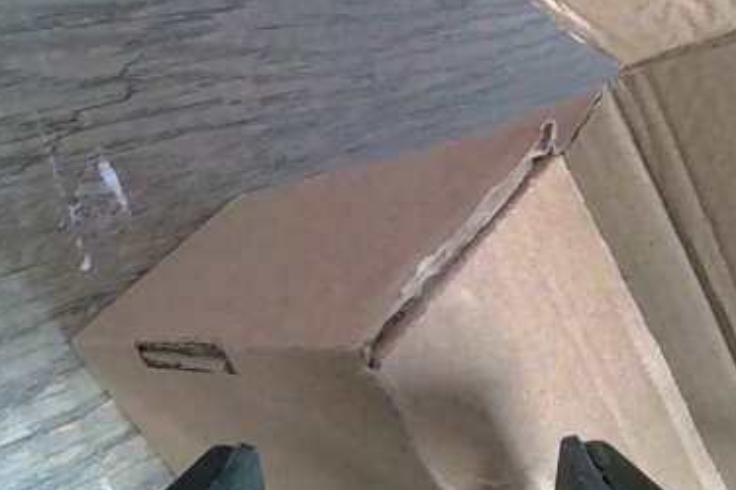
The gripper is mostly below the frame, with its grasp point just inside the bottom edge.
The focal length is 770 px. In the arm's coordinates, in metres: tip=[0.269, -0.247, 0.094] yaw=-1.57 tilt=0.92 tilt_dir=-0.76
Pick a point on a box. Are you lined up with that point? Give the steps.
Box: at (727, 265)
Going straight down, the gripper lands at: (411, 488)
Error right in the picture ≈ 0.074 m
Error up in the picture ≈ 0.032 m
Picture right, in the arm's axes = (cos(yaw), sin(yaw)) = (cos(-1.57), sin(-1.57)) = (0.001, -1.000)
Picture up, in the arm's axes = (-sin(yaw), cos(yaw)) = (1.000, 0.001)
Move = error right × picture right + error up × picture up = 0.074 × (0.001, -1.000) + 0.032 × (1.000, 0.001) = (0.032, -0.074) m
New position = tip + move = (0.269, -0.247) + (0.032, -0.074) = (0.301, -0.321) m
Distance to move = √(0.032² + (-0.074)²) = 0.081 m
Lined up (within 0.02 m)? 0.081 ≥ 0.02, so no
